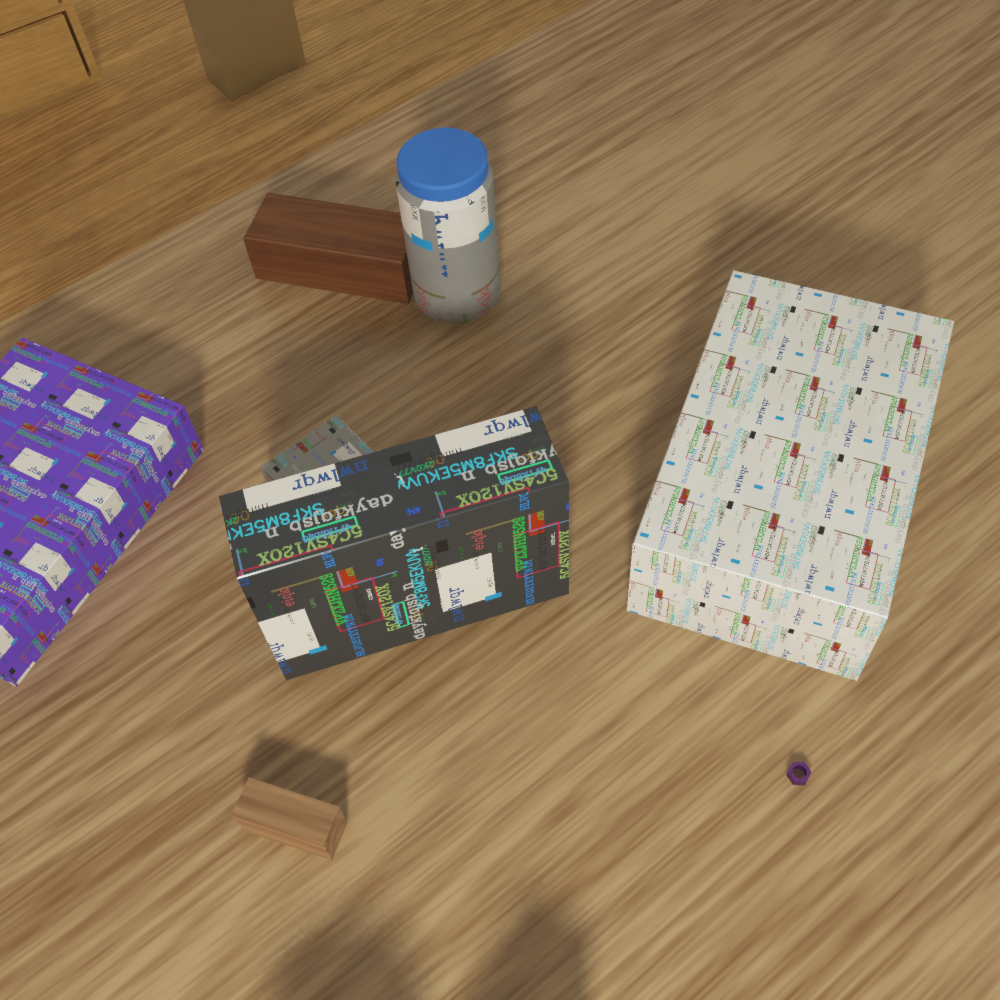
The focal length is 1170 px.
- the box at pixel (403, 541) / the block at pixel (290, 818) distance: 0.182 m
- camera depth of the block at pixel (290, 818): 0.709 m
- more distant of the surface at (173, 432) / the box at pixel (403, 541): The surface at (173, 432)
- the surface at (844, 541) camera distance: 0.726 m
